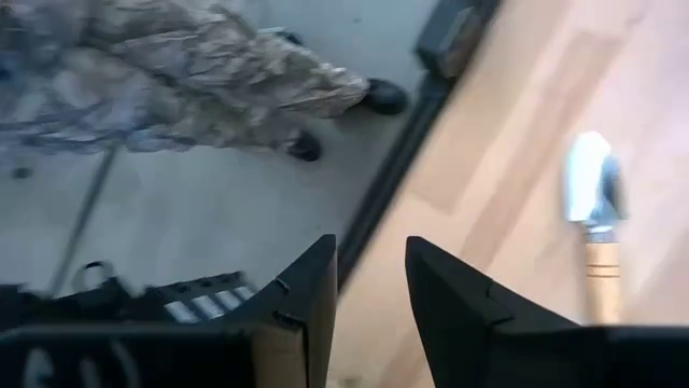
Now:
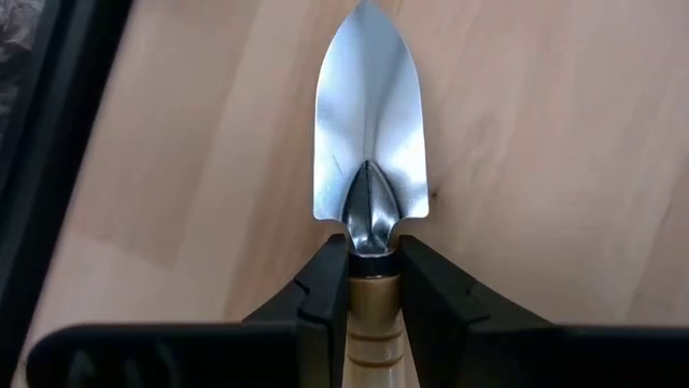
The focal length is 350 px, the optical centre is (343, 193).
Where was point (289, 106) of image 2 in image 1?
[508, 168]
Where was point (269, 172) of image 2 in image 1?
[495, 192]
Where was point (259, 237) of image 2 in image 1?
[486, 216]
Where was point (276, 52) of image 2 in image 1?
[506, 146]
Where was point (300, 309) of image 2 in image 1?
on the gripper
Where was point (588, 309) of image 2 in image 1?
[625, 268]
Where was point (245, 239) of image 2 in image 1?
[480, 215]
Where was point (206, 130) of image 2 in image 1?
[471, 171]
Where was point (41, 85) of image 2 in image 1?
[404, 143]
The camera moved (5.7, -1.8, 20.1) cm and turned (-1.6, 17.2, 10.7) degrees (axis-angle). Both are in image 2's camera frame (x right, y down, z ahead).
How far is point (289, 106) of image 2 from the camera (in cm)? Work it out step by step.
Match in image 1: (508, 168)
Lens distortion: small
Without the rotation = (508, 168) rotated by (1.6, -17.2, -10.7) degrees = (386, 142)
Disparity in x = 386 - 289 = 97 px
Pixels from centre = 386 - 343 = 43 px
Depth = (focal length · move right - pixels from centre · move ahead) / disparity = (350 · 5.7 - 43 · 20.1) / 97 = (1995 - 864.3) / 97 = 1130.7 / 97 = 11.7 cm
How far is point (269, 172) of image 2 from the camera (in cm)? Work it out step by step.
Match in image 1: (495, 192)
Lens distortion: small
Without the rotation = (495, 192) rotated by (1.6, -17.2, -10.7) degrees = (379, 166)
Disparity in x = 379 - 269 = 110 px
Pixels from centre = 379 - 343 = 36 px
Depth = (focal length · move right - pixels from centre · move ahead) / disparity = (350 · 5.7 - 36 · 20.1) / 110 = (1995 - 723.6) / 110 = 1271.4 / 110 = 11.6 cm
